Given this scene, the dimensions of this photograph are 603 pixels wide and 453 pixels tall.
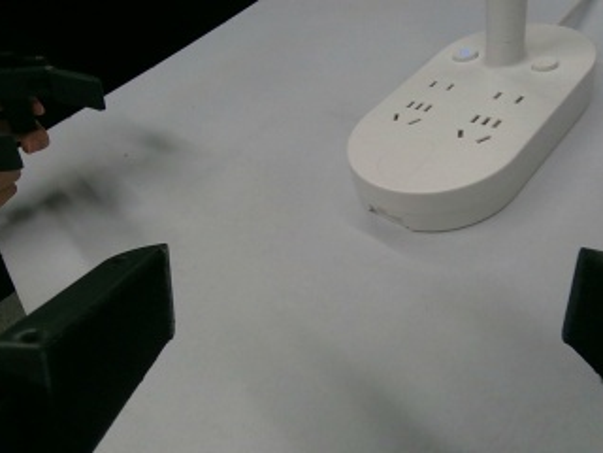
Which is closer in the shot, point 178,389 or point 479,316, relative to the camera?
point 479,316

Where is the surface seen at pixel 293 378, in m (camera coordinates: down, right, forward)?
(0.070, -0.004, 0.189)

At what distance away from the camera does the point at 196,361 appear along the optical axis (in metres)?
0.215

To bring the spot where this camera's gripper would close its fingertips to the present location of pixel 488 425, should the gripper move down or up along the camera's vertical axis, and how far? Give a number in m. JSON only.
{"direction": "down", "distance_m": 0.068}

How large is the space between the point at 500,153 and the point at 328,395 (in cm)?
14.1

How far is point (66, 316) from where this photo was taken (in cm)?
6.7

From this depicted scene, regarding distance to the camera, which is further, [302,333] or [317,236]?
[317,236]

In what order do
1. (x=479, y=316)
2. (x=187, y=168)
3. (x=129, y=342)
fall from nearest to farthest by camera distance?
1. (x=129, y=342)
2. (x=479, y=316)
3. (x=187, y=168)

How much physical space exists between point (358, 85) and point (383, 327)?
0.229 m

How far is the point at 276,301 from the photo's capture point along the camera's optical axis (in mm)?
223

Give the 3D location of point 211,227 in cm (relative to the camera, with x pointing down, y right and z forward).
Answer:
(0.1, -6.1, 28.6)

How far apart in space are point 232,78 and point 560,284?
382mm

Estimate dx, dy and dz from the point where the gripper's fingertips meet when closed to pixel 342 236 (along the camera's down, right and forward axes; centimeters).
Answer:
(0.0, 0.8, 12.6)

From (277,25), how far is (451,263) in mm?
431

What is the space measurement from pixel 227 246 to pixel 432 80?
171mm

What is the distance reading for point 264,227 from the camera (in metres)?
0.267

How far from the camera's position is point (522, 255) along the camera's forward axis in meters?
0.188

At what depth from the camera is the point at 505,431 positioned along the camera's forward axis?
14.5 cm

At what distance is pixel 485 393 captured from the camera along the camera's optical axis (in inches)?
6.10

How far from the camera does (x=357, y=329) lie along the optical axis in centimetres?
19.4

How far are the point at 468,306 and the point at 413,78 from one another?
0.533 ft

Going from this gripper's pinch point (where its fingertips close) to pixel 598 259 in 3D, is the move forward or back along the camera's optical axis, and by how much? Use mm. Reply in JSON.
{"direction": "back", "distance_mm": 33}

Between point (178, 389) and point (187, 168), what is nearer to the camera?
point (178, 389)

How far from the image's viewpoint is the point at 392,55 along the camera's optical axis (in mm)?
364

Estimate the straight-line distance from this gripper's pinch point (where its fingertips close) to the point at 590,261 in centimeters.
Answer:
5.4

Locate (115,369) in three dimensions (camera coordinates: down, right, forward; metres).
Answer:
(0.025, -0.033, 0.075)

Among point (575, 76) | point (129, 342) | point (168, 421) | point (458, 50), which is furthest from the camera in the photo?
point (458, 50)
